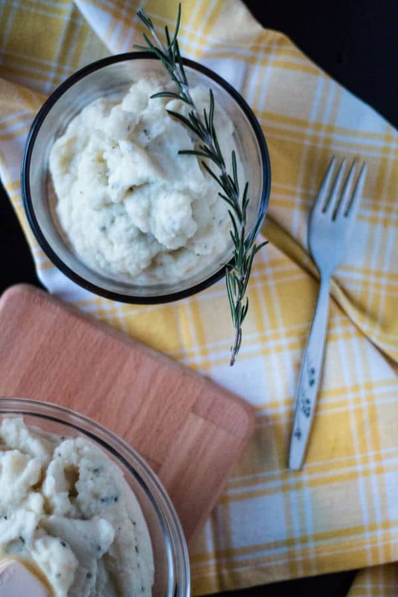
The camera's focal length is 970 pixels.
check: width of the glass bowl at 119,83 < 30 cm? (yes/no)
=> yes
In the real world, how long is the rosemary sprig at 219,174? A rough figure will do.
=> 18 cm
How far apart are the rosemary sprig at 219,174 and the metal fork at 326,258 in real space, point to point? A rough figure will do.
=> 10 cm
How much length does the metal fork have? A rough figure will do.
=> 18 cm
